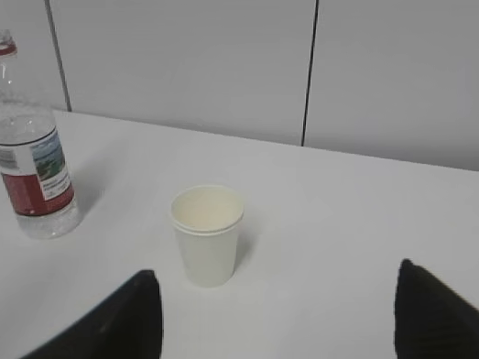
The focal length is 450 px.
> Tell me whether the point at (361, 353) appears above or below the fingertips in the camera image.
below
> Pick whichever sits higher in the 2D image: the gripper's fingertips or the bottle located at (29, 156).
the bottle located at (29, 156)
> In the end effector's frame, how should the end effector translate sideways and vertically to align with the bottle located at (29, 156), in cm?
24 centimetres left, then 7 centimetres down
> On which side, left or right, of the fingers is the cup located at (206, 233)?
left
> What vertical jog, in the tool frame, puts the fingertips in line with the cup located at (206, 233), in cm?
13 centimetres down
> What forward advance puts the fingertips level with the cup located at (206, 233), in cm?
27 centimetres
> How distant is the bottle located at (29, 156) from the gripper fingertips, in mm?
428 millimetres
